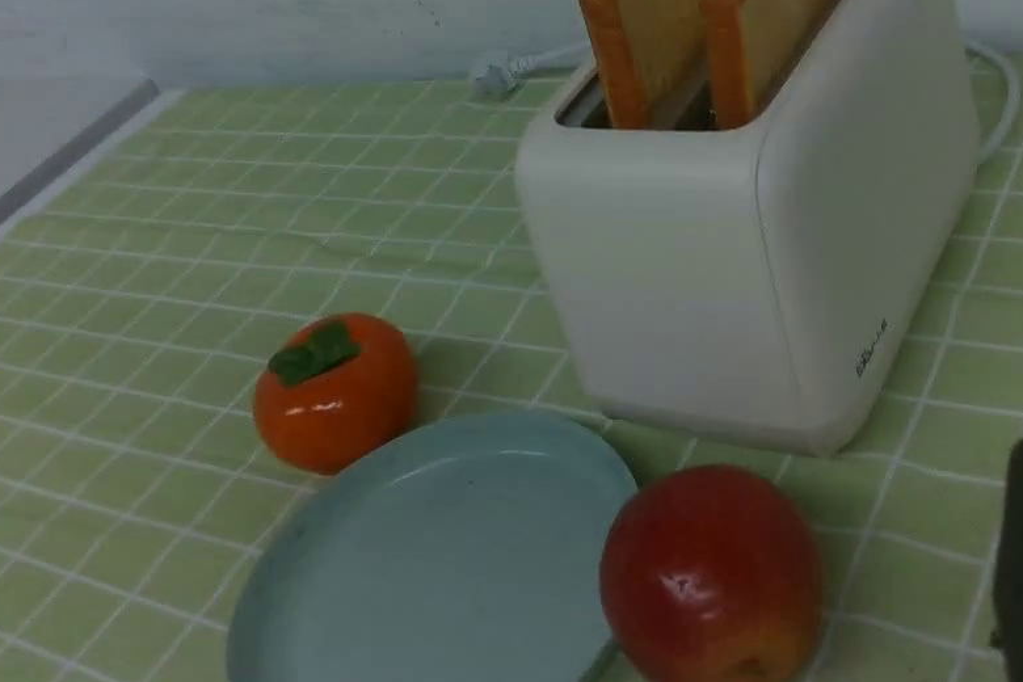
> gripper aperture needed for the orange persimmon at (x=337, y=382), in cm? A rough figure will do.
8 cm
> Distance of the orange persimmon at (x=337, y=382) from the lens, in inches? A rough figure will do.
23 in
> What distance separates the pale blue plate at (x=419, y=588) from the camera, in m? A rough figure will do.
0.55 m
